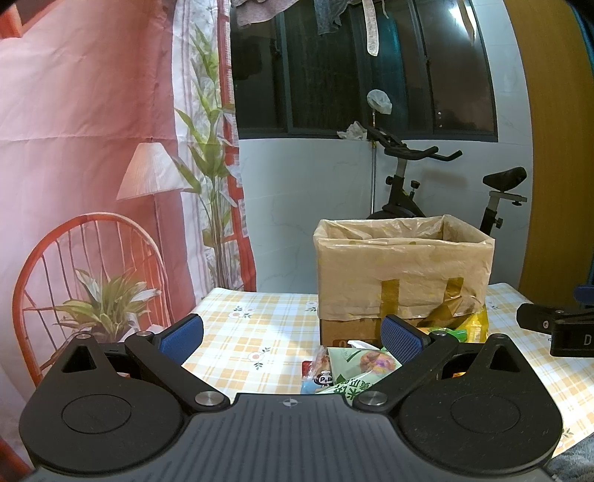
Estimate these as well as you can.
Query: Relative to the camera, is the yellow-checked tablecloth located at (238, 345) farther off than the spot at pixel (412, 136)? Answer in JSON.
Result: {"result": false}
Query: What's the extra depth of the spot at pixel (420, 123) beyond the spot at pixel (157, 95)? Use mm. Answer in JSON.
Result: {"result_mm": 1063}
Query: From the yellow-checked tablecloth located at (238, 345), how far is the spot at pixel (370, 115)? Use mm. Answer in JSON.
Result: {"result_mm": 1841}
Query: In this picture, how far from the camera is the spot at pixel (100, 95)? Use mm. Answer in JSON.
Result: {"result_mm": 366}
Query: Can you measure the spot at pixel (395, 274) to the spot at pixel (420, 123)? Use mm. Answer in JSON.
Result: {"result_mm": 1663}
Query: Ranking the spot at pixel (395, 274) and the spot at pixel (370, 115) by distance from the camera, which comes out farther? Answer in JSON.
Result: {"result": "spot at pixel (370, 115)"}
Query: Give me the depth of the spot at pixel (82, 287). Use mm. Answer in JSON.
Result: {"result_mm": 374}
